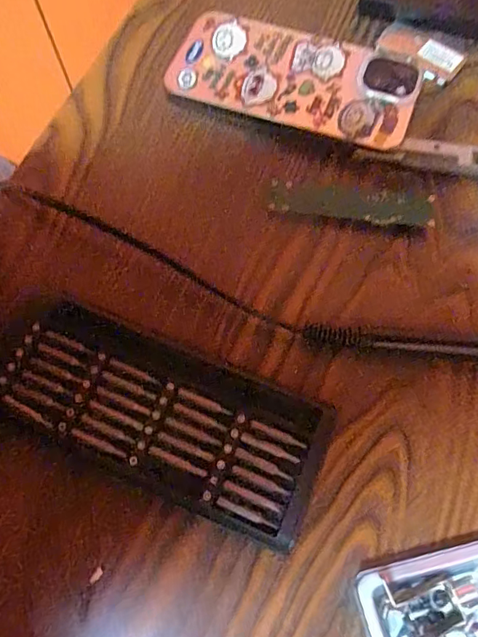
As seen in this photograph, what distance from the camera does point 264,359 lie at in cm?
22.8

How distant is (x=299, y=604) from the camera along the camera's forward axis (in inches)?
7.75

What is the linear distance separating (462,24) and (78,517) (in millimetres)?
344

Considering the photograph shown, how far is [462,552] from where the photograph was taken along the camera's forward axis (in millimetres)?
196

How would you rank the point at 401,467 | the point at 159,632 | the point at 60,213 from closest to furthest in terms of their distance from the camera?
the point at 159,632, the point at 401,467, the point at 60,213

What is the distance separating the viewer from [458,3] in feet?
0.941

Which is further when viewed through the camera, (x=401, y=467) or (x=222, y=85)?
(x=222, y=85)

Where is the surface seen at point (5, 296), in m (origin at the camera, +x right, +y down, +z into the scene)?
(-0.113, -0.011, 0.232)

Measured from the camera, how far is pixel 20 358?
22.1cm

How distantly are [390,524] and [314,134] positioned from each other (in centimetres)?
20.1

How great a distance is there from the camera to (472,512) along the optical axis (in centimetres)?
20.9

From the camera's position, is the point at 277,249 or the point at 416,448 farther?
the point at 277,249

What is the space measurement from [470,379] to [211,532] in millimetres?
139

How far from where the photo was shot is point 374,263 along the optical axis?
250 millimetres

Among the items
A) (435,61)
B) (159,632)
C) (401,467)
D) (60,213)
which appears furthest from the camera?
(435,61)

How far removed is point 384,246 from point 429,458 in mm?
108

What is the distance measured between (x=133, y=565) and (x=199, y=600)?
31 mm

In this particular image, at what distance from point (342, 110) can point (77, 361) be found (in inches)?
7.60

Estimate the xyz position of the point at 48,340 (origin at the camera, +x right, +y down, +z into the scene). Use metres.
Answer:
(-0.090, 0.010, 0.225)

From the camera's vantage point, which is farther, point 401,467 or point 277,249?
point 277,249

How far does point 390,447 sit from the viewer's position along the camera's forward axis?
218 millimetres

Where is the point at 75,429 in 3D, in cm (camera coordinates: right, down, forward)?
(-7.1, 4.8, 21.0)

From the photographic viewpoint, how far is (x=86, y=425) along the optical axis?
0.211 metres
